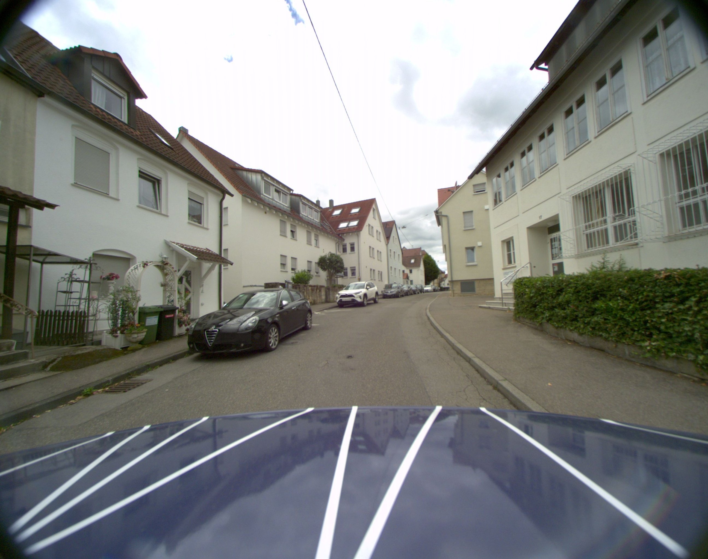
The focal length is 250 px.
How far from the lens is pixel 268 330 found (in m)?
5.61

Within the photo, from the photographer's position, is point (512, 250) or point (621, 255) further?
point (512, 250)

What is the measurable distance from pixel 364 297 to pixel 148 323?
37.1 ft

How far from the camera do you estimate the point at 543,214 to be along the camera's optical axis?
960 centimetres

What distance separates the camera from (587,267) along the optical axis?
775 cm

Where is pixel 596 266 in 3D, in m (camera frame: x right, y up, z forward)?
(7.20, 0.46, 7.43)

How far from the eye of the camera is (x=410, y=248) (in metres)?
68.3

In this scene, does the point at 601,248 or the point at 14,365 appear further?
the point at 601,248

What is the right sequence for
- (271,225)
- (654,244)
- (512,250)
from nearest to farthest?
(654,244) → (512,250) → (271,225)

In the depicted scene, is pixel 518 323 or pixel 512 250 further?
pixel 512 250

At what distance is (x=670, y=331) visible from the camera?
10.2 feet

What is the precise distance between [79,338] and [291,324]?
14.5 feet

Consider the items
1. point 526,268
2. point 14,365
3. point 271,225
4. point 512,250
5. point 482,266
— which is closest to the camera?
point 14,365

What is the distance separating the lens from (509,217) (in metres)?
11.8

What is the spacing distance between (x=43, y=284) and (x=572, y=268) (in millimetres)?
14672

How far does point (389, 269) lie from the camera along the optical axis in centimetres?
3788

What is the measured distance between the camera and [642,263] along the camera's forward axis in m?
6.18

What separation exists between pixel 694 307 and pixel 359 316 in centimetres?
977

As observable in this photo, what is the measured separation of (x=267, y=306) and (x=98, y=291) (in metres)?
4.42

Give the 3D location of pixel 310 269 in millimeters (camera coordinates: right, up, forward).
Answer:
(-4112, 1140, 22584)

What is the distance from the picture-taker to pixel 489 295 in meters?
19.3

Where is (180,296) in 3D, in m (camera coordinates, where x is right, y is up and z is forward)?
(-5.25, -0.43, 7.47)

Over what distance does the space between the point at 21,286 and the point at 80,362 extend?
94.9 inches
